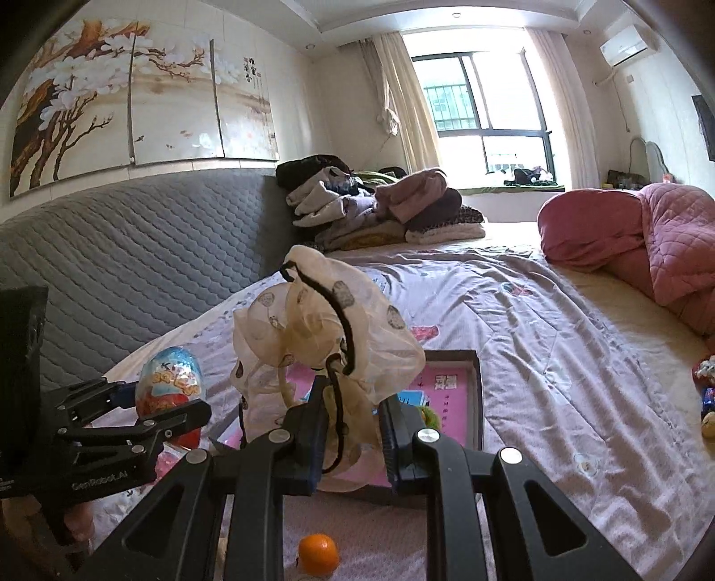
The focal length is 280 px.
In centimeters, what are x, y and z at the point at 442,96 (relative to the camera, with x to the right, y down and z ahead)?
(111.8, -276.0, 255.8)

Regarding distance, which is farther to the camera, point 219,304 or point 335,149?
point 335,149

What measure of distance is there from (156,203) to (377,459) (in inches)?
42.69

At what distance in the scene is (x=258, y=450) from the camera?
0.233ft

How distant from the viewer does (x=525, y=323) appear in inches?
16.98

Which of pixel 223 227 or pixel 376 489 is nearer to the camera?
pixel 376 489

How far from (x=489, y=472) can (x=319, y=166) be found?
5.307ft

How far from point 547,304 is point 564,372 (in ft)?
0.75

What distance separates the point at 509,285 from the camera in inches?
22.18

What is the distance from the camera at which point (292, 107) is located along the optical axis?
192.6 centimetres

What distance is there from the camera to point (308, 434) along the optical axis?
80 mm

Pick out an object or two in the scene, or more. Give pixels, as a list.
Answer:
- small orange (318, 553)

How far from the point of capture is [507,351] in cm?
38.1

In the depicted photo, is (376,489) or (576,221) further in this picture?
(576,221)

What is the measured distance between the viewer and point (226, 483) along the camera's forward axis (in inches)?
2.43

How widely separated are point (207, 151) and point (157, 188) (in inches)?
22.93

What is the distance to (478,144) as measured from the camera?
2692 mm

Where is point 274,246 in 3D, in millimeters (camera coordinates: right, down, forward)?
(-412, -336, 1333)
